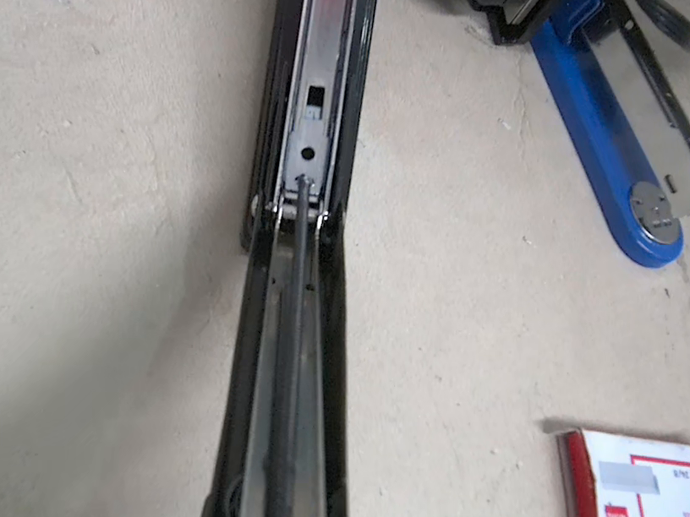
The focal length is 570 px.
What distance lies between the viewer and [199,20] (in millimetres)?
212

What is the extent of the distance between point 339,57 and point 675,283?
0.198 metres

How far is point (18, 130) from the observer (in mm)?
162

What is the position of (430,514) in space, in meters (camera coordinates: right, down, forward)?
(0.026, 0.076, 0.180)

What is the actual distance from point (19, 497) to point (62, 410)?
0.074 ft

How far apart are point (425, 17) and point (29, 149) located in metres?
0.185

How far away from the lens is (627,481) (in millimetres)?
210

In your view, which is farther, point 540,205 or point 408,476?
point 540,205

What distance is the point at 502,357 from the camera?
220 mm

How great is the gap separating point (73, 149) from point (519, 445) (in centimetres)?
17.7

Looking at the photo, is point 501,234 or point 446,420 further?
point 501,234

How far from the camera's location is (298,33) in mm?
191

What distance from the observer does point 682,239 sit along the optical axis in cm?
30.1

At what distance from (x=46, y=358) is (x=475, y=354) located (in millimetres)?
146

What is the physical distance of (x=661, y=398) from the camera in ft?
0.826

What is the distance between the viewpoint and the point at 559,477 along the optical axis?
211 millimetres

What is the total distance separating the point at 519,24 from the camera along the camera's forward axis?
28.0 centimetres

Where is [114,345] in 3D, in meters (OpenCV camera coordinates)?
(-0.066, 0.023, 0.152)

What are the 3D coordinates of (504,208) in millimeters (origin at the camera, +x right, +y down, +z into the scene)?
(62, -18, 251)

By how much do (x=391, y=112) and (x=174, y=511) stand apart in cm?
16.6

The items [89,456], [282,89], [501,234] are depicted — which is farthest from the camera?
[501,234]

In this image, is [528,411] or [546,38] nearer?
[528,411]

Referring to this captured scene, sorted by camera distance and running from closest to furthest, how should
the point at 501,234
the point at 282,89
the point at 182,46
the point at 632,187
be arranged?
the point at 282,89, the point at 182,46, the point at 501,234, the point at 632,187
